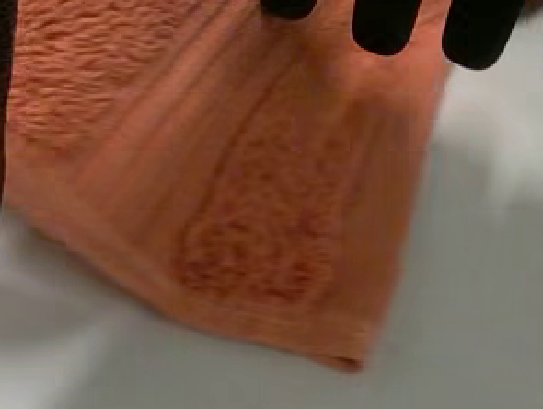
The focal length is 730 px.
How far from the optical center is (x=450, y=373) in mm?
130

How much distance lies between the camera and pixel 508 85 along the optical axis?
8.78 inches

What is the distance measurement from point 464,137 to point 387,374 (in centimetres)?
8.8

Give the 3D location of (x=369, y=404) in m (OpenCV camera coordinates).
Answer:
(0.017, 0.034, 0.121)

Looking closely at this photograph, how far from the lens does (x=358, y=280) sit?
0.460ft

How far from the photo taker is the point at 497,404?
127 mm

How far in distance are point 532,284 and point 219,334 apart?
0.230 ft

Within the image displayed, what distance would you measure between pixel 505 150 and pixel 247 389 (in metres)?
0.109

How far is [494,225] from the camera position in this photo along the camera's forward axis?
0.166 meters

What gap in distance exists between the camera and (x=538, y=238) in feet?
0.543

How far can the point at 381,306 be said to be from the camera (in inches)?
5.45

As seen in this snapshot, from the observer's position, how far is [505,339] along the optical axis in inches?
5.49

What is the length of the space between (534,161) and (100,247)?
0.391 feet

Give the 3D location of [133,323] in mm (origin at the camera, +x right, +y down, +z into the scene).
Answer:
(-23, 20, 122)

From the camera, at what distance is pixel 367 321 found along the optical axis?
13.4 cm

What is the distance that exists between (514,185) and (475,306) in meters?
0.049

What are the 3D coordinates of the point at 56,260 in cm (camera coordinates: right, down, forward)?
(-3.8, 1.0, 12.8)

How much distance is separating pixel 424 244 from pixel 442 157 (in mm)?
36
